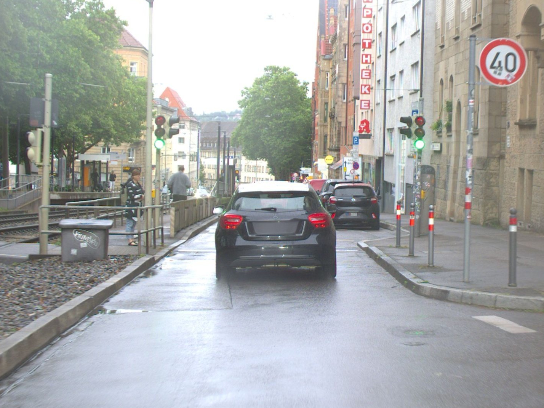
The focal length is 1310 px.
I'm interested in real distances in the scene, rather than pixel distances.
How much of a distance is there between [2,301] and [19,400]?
6996 mm

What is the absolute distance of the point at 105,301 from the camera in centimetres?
1492

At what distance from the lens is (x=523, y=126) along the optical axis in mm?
34431

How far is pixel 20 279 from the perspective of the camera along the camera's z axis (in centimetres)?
1893

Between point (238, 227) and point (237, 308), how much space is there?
3.19 meters

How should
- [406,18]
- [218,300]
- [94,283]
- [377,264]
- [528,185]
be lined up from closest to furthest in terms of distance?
1. [218,300]
2. [94,283]
3. [377,264]
4. [528,185]
5. [406,18]

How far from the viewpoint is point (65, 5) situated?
7809 centimetres

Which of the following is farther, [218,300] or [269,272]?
[269,272]

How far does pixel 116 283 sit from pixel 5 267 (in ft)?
15.5

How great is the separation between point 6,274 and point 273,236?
4.70 meters

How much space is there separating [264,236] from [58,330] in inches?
262

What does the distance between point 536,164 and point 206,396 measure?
80.4 ft

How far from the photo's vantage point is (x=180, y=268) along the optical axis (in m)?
22.0

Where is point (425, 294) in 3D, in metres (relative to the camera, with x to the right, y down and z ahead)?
(1.93, 1.13, 16.37)

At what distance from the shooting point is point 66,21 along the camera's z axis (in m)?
78.1

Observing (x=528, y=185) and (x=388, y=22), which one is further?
(x=388, y=22)

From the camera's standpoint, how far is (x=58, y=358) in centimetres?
1116

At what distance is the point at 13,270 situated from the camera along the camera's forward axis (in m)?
20.6

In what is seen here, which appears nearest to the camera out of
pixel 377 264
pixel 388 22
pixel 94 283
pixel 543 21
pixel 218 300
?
pixel 218 300

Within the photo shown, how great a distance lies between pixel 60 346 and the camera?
11.8m

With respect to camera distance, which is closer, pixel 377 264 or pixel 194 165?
pixel 377 264

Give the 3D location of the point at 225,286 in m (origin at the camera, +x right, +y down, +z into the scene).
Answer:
(-0.66, 1.16, 18.39)

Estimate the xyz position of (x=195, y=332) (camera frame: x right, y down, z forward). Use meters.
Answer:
(-0.76, 1.26, 12.94)
